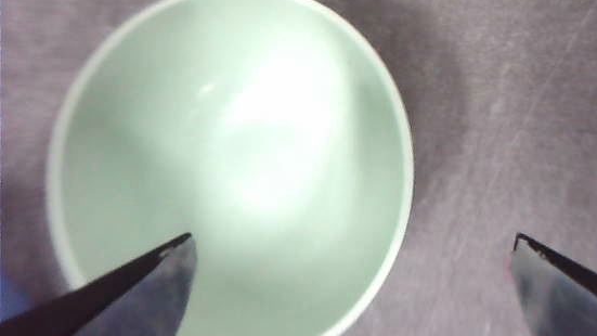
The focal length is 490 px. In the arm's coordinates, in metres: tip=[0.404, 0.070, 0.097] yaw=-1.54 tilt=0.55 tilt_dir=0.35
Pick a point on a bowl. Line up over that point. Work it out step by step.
Bowl: pixel (236, 118)
Going straight down, the gripper lands at: (388, 238)
Offset right in the picture ≈ -0.069 m
Offset up in the picture ≈ 0.054 m
Picture right, in the arm's axes = (cos(yaw), sin(yaw)) = (cos(-1.54), sin(-1.54)) = (0.031, -1.000)
Picture up, in the arm's axes = (-sin(yaw), cos(yaw)) = (1.000, 0.031)
Move = offset right × picture right + offset up × picture up = -0.069 × (0.031, -1.000) + 0.054 × (1.000, 0.031) = (0.052, 0.071) m
Target = tip + move = (0.404, 0.070) + (0.052, 0.071) = (0.456, 0.141) m
Distance to move = √(0.052² + 0.071²) = 0.088 m
Lined up before moving (within 0.02 m)? 0.088 ≥ 0.02, so no
